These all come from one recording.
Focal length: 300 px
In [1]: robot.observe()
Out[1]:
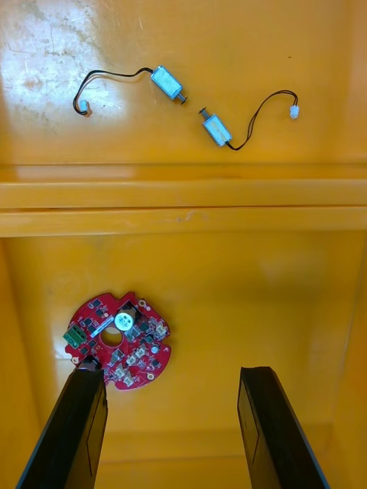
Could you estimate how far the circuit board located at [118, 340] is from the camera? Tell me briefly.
Estimated at 10.4 inches.
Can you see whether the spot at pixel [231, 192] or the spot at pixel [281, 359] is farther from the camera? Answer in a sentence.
The spot at pixel [281, 359] sits farther back.
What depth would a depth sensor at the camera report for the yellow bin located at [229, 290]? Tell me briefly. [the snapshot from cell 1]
About 10.2 inches.
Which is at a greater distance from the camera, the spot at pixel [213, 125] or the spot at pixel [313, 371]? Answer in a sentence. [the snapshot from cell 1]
The spot at pixel [313, 371] is further.
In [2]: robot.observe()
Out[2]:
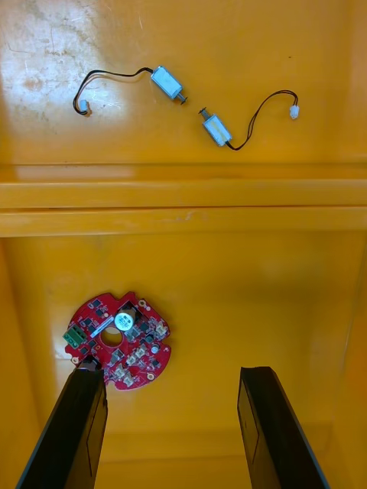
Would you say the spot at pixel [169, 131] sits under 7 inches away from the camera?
no
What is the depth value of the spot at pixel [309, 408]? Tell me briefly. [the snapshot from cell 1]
11.9 inches, roughly.
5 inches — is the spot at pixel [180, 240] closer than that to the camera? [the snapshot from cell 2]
no
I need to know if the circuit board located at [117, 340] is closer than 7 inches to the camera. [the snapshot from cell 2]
no
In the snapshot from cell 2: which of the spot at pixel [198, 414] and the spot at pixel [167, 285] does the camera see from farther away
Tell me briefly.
Probably the spot at pixel [198, 414].
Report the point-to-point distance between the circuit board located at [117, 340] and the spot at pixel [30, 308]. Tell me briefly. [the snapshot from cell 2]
approx 3.2 inches
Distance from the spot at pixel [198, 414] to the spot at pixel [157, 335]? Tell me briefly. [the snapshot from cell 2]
~4.3 inches
